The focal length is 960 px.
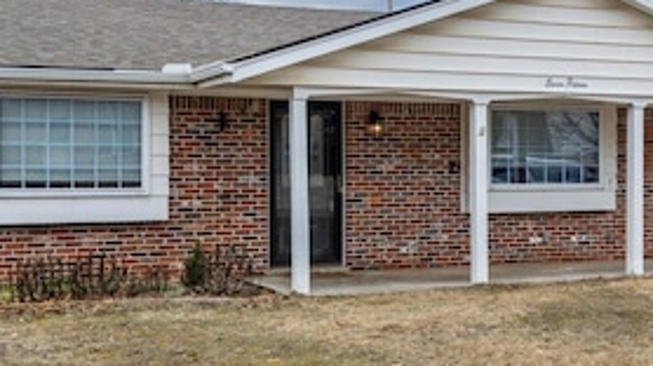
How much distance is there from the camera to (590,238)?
41.7 feet

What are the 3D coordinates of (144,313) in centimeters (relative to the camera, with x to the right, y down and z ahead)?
(-163, 118, 894)

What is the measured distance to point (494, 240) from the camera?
12.3 metres

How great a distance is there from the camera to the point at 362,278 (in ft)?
37.1

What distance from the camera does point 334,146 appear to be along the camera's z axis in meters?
12.0

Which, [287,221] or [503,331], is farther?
[287,221]

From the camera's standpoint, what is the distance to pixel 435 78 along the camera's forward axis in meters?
10.3

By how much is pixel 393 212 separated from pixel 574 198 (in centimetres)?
250

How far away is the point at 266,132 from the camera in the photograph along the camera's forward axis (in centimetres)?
1152

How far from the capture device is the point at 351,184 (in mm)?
11874

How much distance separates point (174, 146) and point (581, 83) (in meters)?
4.68

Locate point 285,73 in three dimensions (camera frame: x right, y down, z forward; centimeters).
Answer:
(-41, -112, 991)

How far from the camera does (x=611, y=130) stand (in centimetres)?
1258

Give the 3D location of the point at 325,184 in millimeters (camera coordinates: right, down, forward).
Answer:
(0, 13, 11956)

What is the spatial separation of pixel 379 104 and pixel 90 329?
508 centimetres

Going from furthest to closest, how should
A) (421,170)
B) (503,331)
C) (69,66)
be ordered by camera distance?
(421,170) > (69,66) > (503,331)

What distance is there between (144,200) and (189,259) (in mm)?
885

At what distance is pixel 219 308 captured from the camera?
9194mm

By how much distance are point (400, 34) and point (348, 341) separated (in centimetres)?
391

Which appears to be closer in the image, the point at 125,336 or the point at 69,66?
the point at 125,336

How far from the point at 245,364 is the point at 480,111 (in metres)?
4.83

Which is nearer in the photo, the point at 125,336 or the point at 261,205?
the point at 125,336

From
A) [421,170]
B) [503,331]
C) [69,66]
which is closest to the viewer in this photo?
[503,331]
